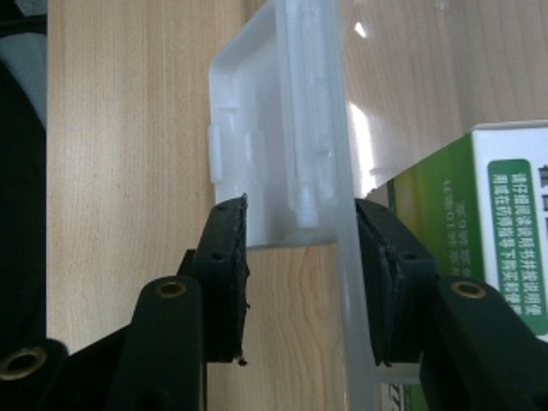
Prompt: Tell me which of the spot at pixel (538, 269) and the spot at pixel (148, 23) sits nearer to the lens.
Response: The spot at pixel (538, 269).

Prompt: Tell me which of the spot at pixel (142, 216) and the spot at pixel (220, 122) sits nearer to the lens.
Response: The spot at pixel (220, 122).

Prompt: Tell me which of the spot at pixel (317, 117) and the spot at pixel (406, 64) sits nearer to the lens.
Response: The spot at pixel (317, 117).

